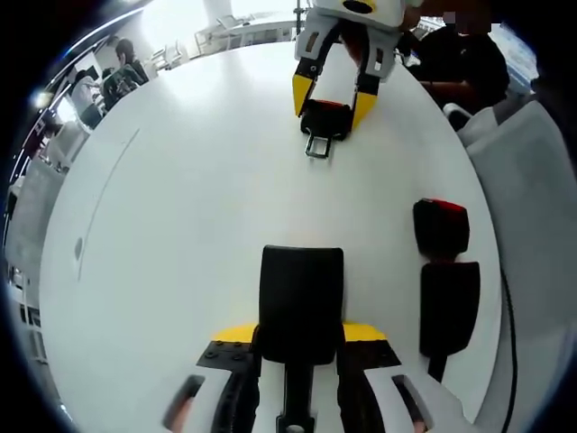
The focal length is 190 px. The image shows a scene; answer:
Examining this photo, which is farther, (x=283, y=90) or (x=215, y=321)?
(x=283, y=90)

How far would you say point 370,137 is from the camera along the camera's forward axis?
0.191m

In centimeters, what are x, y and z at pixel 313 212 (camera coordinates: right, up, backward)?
(1.4, 1.5, -16.0)

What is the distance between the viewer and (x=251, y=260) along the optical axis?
0.147m

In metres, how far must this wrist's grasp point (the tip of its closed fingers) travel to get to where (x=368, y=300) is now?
0.054

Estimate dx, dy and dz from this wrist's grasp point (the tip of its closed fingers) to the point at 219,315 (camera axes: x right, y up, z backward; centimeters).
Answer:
(-6.5, -0.8, -1.6)

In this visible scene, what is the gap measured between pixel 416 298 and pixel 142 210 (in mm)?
294

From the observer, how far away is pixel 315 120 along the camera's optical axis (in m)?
0.175

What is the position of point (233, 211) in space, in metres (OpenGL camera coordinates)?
(-0.057, 0.017, -0.162)

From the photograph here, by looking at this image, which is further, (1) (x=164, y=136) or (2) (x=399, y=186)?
(1) (x=164, y=136)

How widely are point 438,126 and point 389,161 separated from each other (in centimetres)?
15.8

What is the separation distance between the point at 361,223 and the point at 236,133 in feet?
0.570

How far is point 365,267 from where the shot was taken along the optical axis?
142mm

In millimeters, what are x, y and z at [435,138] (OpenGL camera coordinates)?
(199, 132, -196)

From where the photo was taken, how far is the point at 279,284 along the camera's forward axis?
0.339ft

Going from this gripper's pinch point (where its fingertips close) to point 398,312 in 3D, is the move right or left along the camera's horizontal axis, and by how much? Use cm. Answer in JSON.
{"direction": "right", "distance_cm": 7.8}

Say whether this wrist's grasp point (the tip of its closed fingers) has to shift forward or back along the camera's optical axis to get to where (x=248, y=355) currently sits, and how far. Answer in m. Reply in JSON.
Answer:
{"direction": "back", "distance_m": 0.047}

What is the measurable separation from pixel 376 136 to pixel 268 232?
0.546 ft

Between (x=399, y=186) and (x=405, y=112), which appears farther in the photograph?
(x=405, y=112)

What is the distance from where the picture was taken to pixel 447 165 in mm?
179

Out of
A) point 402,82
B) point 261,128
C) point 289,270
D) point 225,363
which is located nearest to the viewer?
point 225,363

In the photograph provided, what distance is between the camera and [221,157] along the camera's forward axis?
18.6cm

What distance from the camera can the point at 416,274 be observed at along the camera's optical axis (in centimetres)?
13.7

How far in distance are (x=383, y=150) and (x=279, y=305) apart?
18.9 centimetres

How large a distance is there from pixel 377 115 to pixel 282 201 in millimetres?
184

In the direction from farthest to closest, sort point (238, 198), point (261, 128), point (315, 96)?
point (315, 96)
point (261, 128)
point (238, 198)

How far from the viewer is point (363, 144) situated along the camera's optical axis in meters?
0.187
